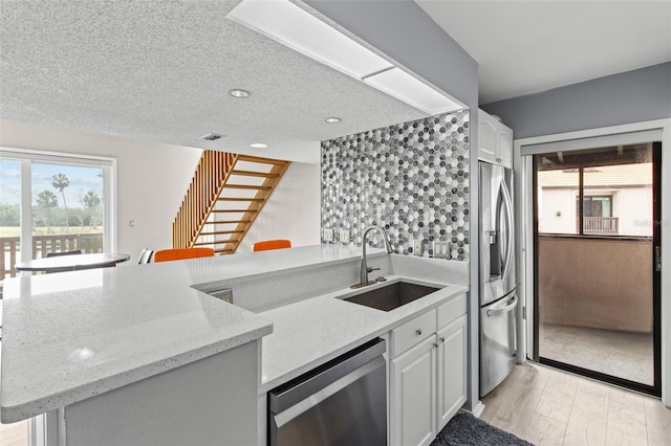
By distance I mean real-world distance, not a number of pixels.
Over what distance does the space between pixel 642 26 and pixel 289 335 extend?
8.77ft

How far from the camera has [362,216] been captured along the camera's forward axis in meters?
2.71

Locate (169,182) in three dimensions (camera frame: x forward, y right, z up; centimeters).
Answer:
(606, -311, 76)

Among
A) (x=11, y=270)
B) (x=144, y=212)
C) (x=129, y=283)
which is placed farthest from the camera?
(x=144, y=212)

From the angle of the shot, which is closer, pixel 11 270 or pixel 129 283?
pixel 129 283

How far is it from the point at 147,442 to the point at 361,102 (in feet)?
5.92

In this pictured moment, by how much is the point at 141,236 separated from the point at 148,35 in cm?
528

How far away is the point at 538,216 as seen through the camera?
3076 millimetres

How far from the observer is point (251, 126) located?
243cm

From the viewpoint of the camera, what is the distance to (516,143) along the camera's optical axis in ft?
9.83

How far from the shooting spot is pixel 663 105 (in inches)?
92.6

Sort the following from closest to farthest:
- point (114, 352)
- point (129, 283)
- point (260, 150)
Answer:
1. point (114, 352)
2. point (129, 283)
3. point (260, 150)

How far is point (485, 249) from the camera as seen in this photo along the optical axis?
7.67 feet

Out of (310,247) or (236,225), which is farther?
(236,225)

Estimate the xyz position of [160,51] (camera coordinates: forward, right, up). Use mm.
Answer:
(1305, -703, 691)

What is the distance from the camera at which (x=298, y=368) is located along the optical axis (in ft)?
3.52

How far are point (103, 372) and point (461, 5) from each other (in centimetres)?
214

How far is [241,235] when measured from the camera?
543cm

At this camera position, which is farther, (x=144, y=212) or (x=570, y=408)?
(x=144, y=212)

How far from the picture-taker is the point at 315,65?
1.45 m

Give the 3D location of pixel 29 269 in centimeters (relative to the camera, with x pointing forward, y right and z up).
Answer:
(285, -269, -41)

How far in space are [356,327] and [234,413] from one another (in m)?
0.67

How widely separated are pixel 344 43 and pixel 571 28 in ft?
5.11
